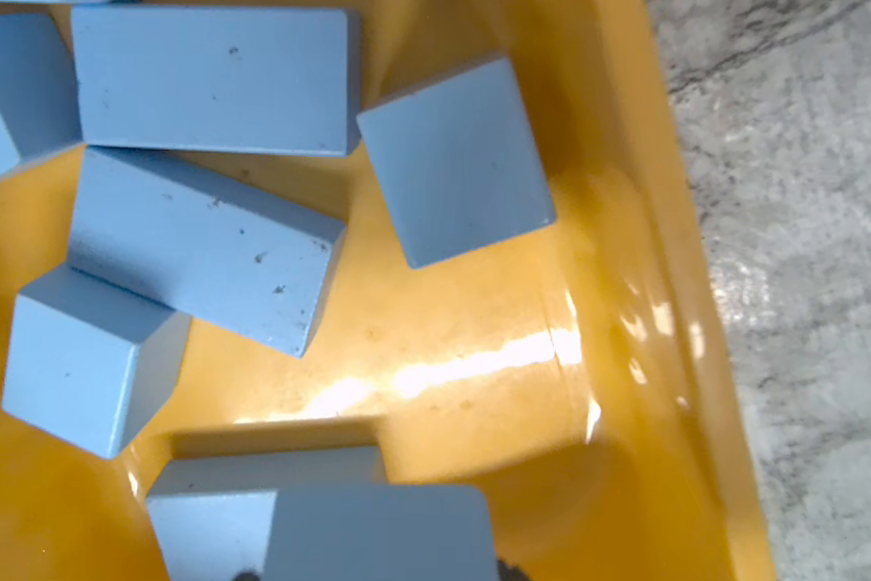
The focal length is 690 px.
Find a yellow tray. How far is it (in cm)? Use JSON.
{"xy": [532, 364], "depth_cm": 16.6}
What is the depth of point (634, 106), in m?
0.085
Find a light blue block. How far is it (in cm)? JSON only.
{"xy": [191, 78], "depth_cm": 14.3}
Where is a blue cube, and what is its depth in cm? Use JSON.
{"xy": [450, 142], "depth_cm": 12.7}
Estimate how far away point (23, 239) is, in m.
0.173
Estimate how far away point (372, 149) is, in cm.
13.0
